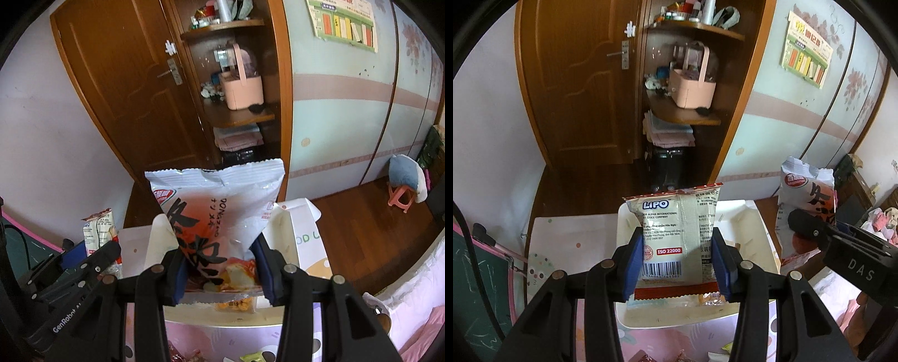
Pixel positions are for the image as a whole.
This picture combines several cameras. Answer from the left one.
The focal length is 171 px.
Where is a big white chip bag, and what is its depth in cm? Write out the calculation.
Pixel: (214, 211)
Endpoints: (214, 169), (224, 269)
Span in the image = √((224 - 214)² + (269 - 169)²) = 100 px
Physical span ≈ 5.5 cm
Distance from the camera = focal length · physical span / span in the image = 171 · 5.5 / 100 = 9.4 cm
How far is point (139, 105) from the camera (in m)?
1.01
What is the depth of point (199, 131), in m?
1.25
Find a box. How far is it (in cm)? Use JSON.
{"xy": [309, 242], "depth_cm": 36.0}
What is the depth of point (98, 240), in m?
0.13
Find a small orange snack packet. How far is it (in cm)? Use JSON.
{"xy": [236, 305], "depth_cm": 27.8}
